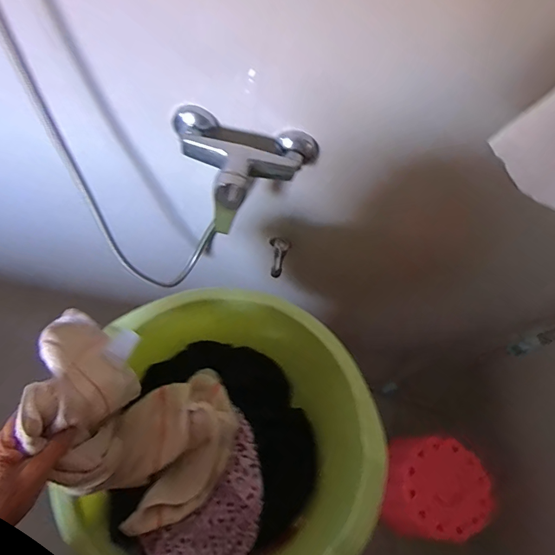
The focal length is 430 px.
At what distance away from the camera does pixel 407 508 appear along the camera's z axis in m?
1.037

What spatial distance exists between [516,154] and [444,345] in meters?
0.862

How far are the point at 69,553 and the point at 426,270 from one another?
0.999m

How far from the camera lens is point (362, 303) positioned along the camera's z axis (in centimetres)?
129.9

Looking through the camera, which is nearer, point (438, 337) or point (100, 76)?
point (100, 76)

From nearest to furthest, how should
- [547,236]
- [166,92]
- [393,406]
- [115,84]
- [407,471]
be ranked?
[115,84], [166,92], [547,236], [407,471], [393,406]

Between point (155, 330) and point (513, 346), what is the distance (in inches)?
33.78

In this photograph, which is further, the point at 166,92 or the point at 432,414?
the point at 432,414

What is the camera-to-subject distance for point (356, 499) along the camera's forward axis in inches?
20.47

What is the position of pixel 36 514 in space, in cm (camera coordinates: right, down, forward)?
(-27.5, 27.0, 48.5)

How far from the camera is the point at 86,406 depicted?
0.483 m

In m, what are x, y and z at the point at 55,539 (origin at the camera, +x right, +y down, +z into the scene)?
(-0.251, 0.297, 0.482)

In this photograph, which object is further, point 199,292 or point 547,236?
point 547,236

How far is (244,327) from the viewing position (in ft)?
2.306

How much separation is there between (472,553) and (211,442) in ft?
4.210

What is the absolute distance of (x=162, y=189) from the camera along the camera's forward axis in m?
0.820

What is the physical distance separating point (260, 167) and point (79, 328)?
318 mm

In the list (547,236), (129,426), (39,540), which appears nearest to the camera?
(39,540)

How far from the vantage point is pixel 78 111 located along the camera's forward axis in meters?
0.648

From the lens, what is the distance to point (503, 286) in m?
1.037

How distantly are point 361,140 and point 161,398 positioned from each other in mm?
724

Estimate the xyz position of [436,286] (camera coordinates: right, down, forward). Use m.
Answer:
(0.434, 0.026, 1.161)

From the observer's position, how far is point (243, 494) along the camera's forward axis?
59.3cm
